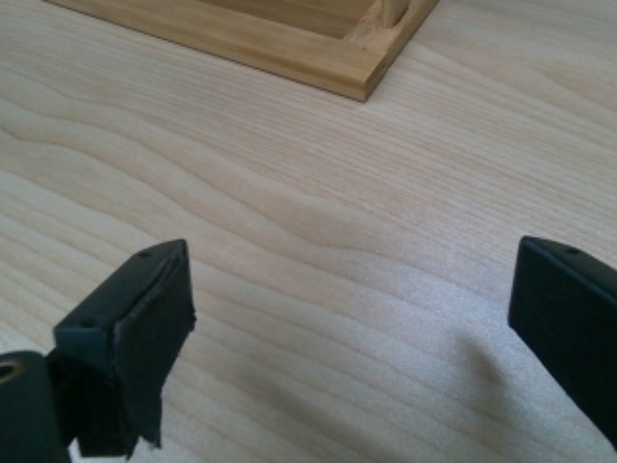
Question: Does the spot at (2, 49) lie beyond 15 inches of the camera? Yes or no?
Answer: no

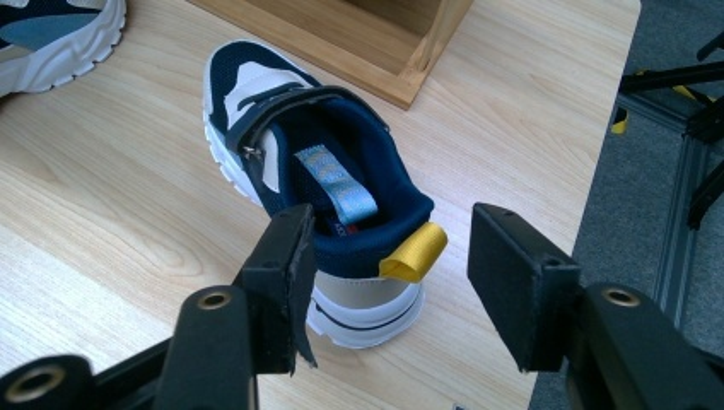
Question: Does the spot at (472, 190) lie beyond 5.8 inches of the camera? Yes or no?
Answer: yes

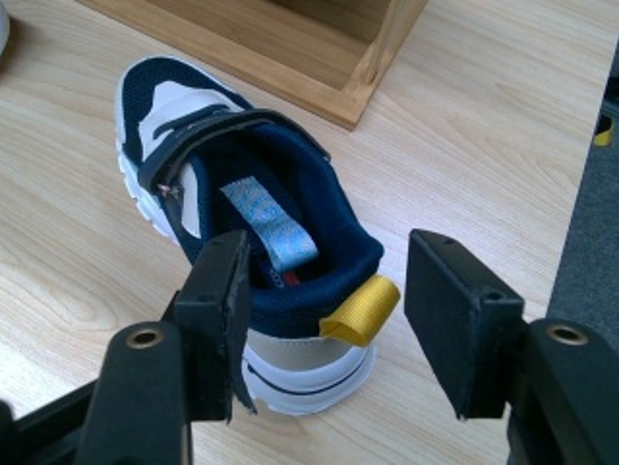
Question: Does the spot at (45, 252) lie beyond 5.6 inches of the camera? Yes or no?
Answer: yes

